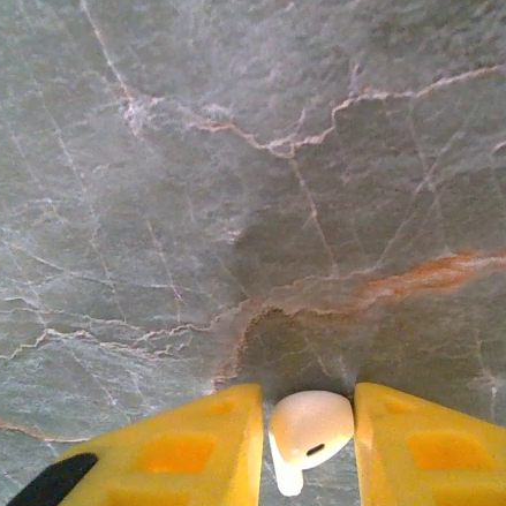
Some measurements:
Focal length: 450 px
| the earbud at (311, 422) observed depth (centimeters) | 9 |
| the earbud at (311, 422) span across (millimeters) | 15 |
